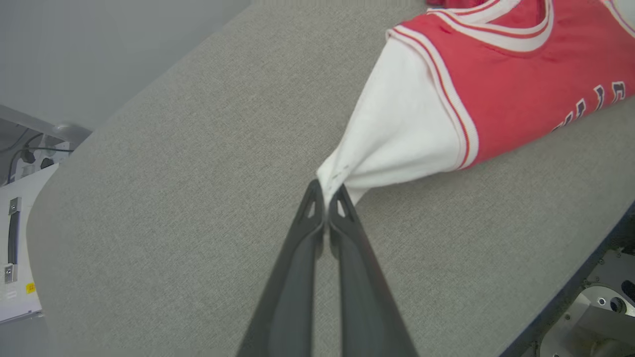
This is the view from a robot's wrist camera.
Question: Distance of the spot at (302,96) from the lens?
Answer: 25.8 centimetres

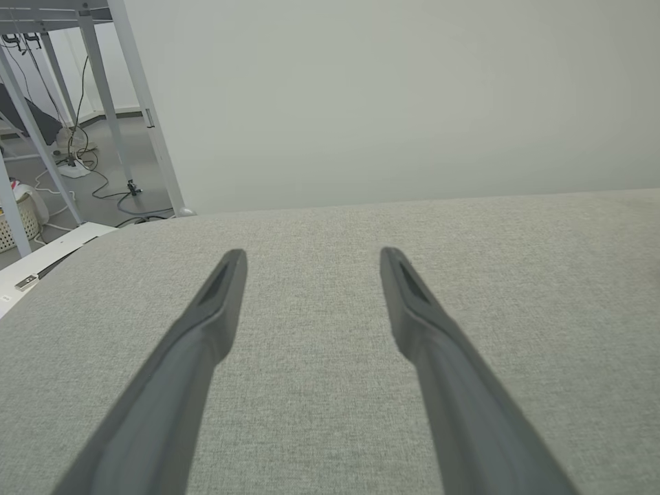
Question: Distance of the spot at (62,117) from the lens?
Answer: 189.4 centimetres

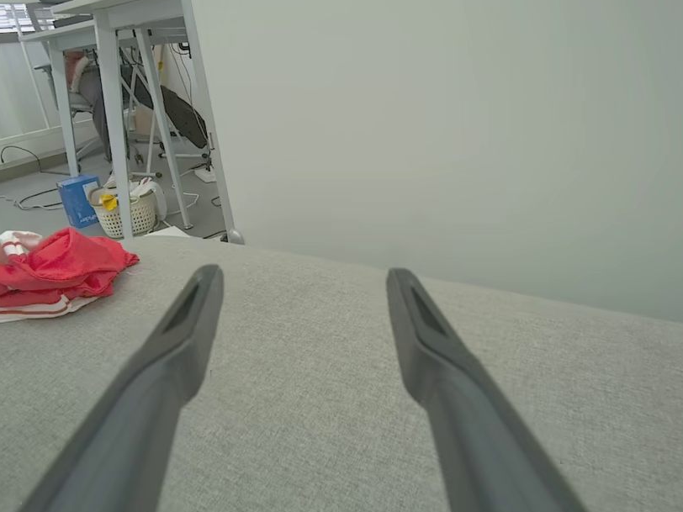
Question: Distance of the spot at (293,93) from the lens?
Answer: 62.2 centimetres

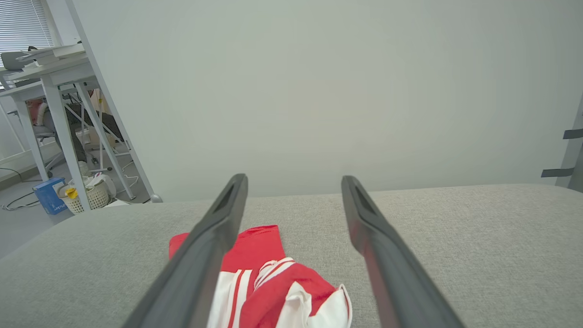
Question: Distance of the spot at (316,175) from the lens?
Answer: 61.9 centimetres

